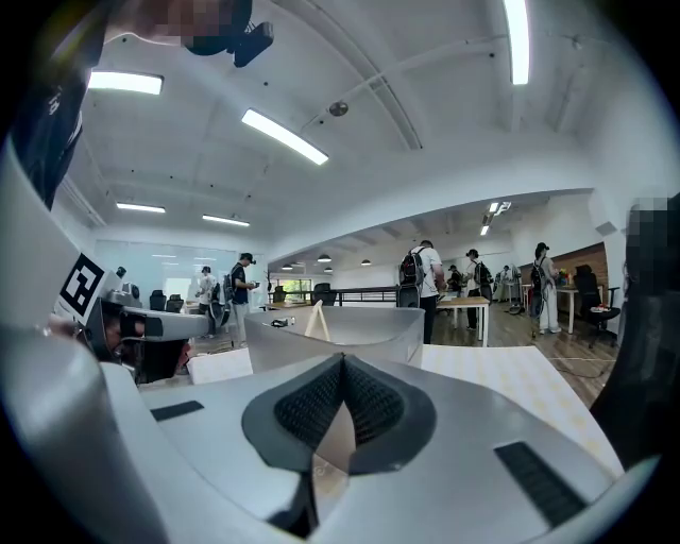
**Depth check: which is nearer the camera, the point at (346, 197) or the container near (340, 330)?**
container near (340, 330)

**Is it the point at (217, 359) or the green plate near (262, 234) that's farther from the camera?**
not in the image

